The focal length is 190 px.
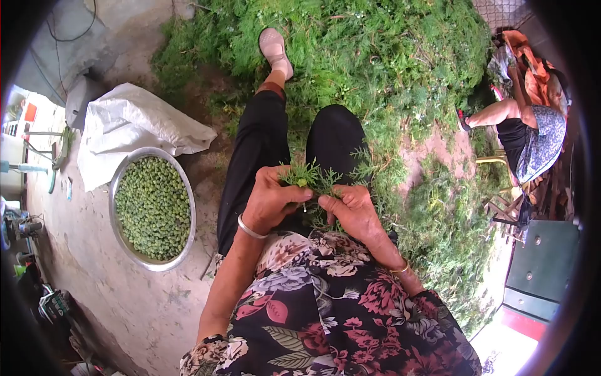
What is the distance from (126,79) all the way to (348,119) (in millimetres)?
1174

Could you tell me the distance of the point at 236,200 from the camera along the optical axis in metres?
0.358

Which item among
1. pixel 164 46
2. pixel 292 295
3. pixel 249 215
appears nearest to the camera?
pixel 292 295

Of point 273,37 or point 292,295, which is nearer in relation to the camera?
point 292,295

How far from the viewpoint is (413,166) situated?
2.495 feet

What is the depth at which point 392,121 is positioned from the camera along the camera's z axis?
29.27 inches

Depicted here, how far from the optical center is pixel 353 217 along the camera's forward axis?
10.19 inches

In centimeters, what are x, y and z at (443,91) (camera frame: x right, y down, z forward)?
(73.6, -43.5, 64.7)

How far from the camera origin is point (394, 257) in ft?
0.873

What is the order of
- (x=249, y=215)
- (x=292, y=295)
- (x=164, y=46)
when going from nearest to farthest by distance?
(x=292, y=295)
(x=249, y=215)
(x=164, y=46)

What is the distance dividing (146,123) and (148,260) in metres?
0.516

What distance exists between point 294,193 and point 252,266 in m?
0.139

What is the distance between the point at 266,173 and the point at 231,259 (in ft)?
0.491

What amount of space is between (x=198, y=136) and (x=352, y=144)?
56.6 cm

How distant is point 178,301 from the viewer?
0.673m

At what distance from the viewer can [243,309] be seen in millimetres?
195

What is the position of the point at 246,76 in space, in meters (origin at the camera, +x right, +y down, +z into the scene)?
(-0.181, -0.408, 0.665)

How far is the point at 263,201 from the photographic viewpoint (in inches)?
10.84

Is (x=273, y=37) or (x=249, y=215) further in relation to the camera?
(x=273, y=37)

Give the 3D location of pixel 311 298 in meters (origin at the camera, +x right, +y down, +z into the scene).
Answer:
(0.022, 0.135, 0.190)

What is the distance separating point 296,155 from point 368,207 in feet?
1.620

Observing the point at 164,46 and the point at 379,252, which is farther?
the point at 164,46

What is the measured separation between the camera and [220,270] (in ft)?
0.917
